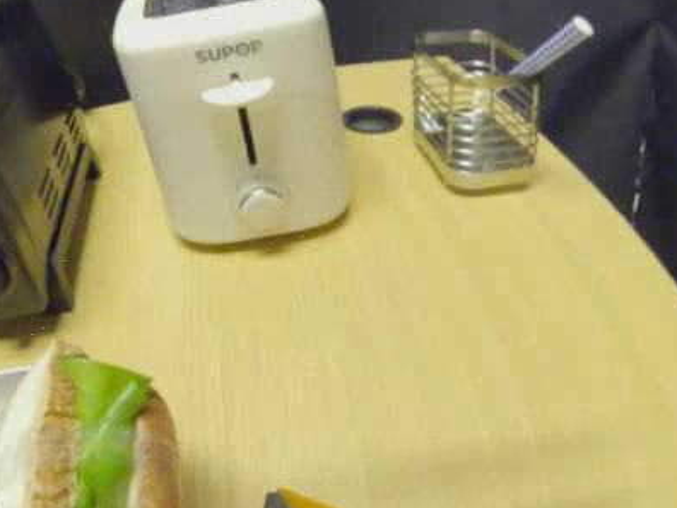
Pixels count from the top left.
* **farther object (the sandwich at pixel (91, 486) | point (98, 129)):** point (98, 129)
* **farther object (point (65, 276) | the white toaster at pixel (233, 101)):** point (65, 276)
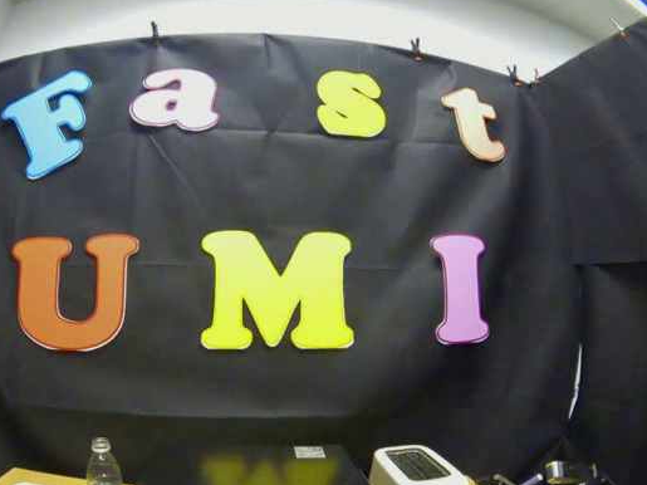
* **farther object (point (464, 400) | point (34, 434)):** point (464, 400)
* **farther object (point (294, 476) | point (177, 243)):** point (177, 243)
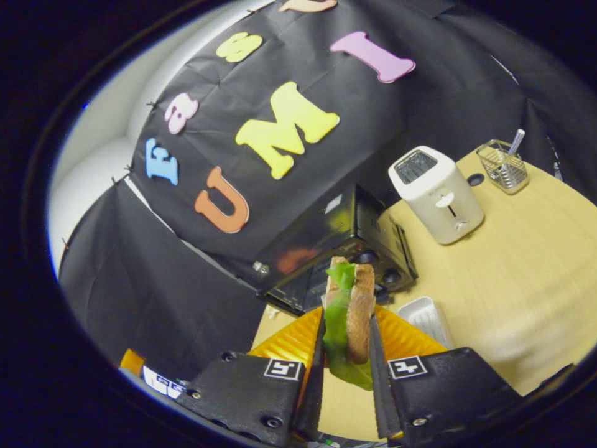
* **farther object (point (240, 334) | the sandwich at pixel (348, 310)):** point (240, 334)
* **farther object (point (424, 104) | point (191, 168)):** point (191, 168)
